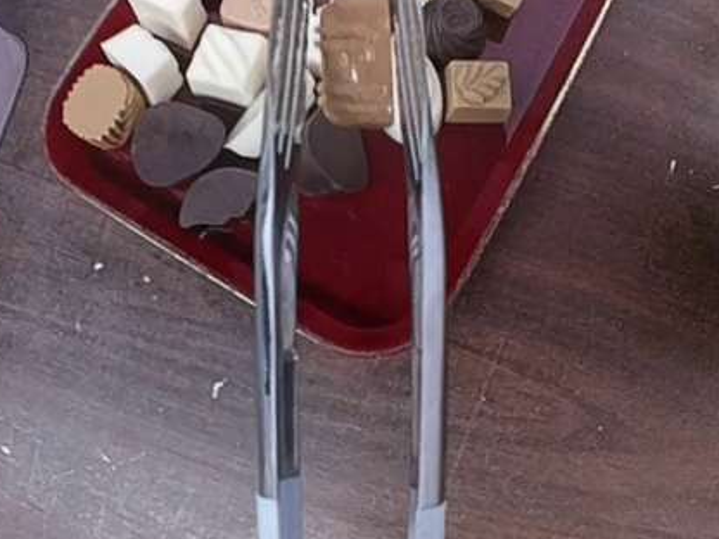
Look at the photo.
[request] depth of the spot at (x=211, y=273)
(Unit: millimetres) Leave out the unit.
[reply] 189
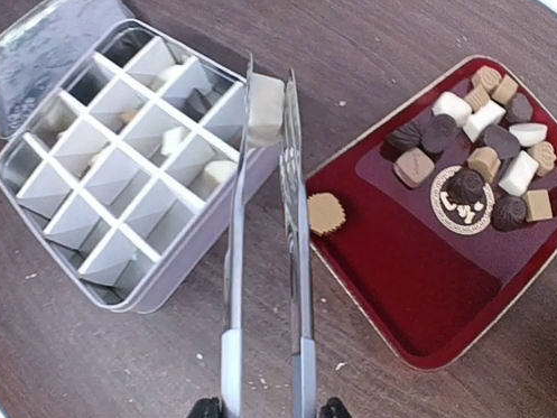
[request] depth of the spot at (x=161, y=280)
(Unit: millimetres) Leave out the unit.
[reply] 242
